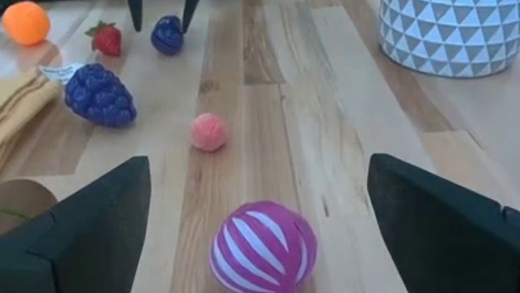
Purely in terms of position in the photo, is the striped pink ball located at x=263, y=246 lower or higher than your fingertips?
lower

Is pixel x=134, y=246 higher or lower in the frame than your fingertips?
lower

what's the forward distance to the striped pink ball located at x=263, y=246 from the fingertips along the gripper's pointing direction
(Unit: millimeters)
around 63 millimeters

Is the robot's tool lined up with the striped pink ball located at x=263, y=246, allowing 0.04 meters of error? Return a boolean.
false

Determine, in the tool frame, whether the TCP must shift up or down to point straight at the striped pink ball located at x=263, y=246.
down

